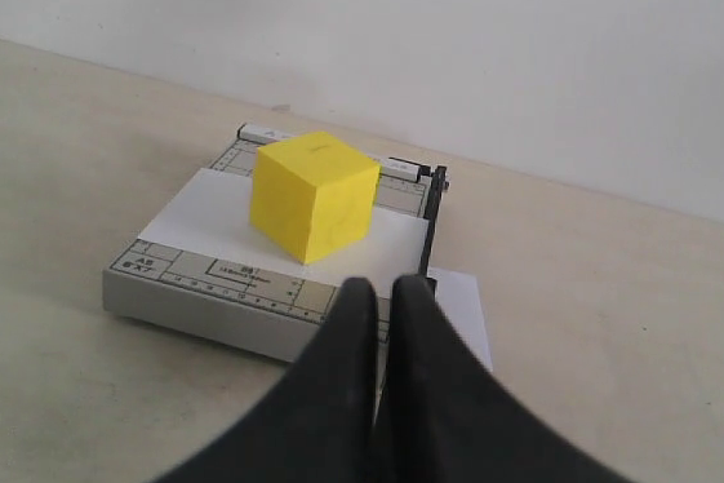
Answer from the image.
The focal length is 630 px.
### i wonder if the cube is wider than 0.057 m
Yes.

